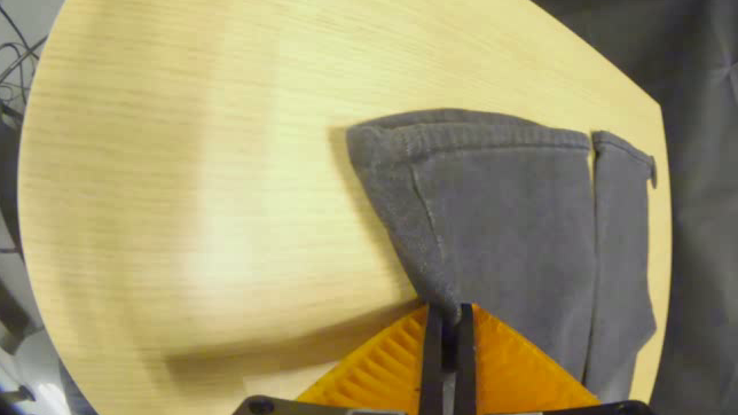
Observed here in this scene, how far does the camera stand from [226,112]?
0.414 feet

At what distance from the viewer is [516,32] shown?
8.37 inches

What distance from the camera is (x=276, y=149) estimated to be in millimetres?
138

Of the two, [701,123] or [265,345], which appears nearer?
[265,345]

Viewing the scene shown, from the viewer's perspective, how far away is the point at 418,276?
16.8 cm

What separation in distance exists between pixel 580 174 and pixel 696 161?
664 mm

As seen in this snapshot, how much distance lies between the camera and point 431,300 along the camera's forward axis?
0.169 metres

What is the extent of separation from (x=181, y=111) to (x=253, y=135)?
30 mm

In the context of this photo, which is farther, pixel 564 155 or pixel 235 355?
pixel 564 155

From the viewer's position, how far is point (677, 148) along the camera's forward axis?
2.003ft

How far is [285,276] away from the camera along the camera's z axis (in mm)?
140

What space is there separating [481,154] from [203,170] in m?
0.135

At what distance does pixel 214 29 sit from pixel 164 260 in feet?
0.325

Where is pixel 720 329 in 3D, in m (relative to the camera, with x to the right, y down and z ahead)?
(0.714, 0.349, 0.473)

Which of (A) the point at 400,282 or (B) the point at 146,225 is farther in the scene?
(A) the point at 400,282

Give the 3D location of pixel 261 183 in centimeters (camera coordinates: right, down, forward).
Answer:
(-4.1, -0.9, 13.5)

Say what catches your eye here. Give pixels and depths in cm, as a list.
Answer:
- hemmed cuff [456, 135]: 17.3 cm
- table [204, 119]: 12.2 cm

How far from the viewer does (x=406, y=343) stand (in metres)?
0.129
